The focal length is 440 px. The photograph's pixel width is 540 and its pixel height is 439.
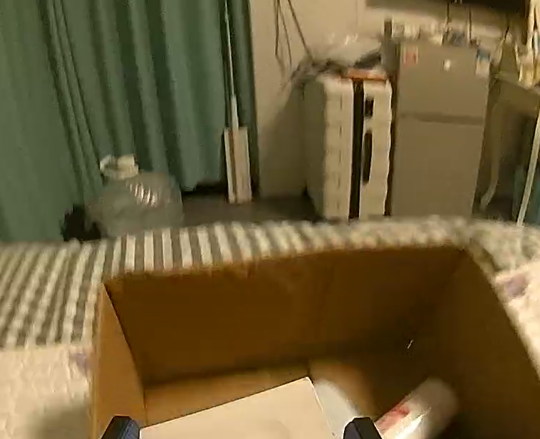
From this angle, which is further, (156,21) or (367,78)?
(156,21)

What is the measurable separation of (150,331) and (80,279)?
18.2 cm

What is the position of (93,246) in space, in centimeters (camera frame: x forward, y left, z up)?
(43.9, 18.6, -2.3)

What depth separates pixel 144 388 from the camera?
27.3 cm

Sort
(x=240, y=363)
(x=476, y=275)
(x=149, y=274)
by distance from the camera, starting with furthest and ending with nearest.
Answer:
(x=240, y=363) → (x=476, y=275) → (x=149, y=274)

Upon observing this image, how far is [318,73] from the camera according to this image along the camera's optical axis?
1.71 meters

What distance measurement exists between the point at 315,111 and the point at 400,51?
1.364 ft

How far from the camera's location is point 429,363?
0.960 ft

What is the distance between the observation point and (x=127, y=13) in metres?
1.79

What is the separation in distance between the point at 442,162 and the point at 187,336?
1674 mm

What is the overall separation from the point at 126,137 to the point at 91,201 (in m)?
0.68

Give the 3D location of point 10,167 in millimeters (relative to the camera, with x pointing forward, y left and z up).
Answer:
(1449, 964, 243)

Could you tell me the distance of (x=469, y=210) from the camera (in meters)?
1.81

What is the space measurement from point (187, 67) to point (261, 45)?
360mm

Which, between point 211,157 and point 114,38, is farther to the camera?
point 211,157

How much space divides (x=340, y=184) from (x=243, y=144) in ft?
1.96

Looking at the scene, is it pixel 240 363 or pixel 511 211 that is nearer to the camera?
pixel 240 363

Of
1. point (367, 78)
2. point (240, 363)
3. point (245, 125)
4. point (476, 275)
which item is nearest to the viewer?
point (476, 275)

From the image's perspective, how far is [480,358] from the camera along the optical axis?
0.771 ft

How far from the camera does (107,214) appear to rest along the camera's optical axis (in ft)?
4.75

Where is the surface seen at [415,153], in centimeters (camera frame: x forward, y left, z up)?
(167.9, -57.7, 28.0)

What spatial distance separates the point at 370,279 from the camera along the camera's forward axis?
258 mm

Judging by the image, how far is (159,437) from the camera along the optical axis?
112 millimetres
